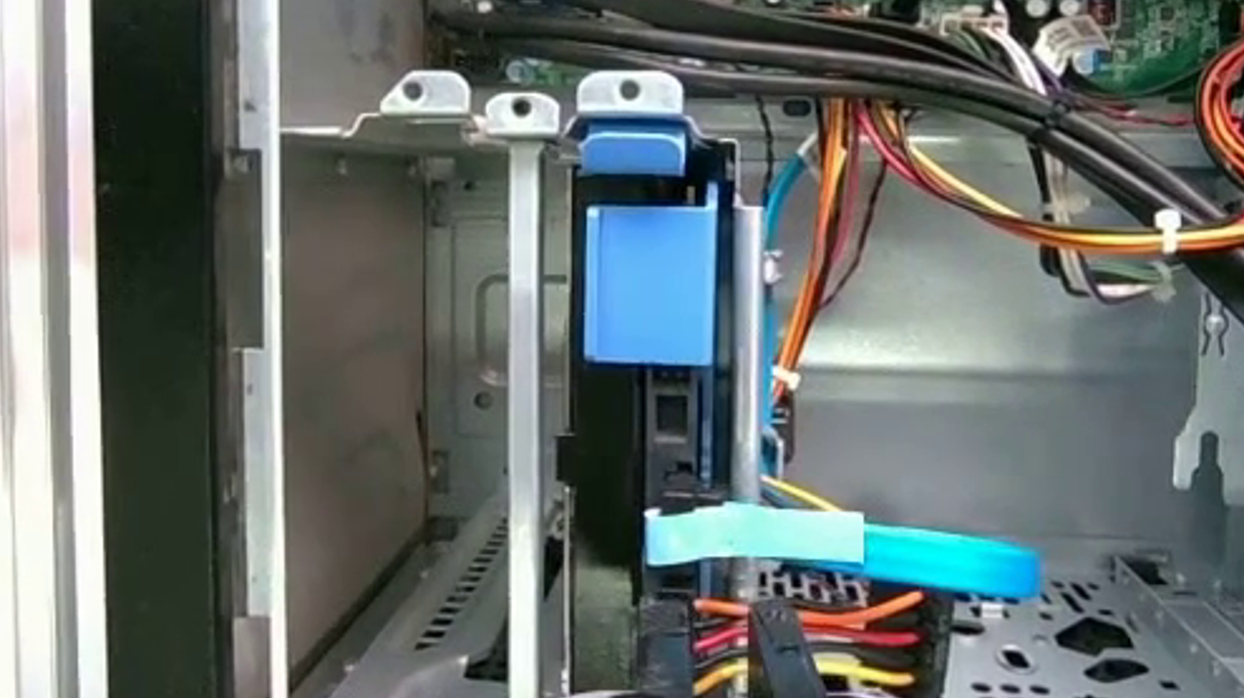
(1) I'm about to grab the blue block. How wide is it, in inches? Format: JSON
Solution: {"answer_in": 0.9}
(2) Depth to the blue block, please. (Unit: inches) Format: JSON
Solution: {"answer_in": 6.5}
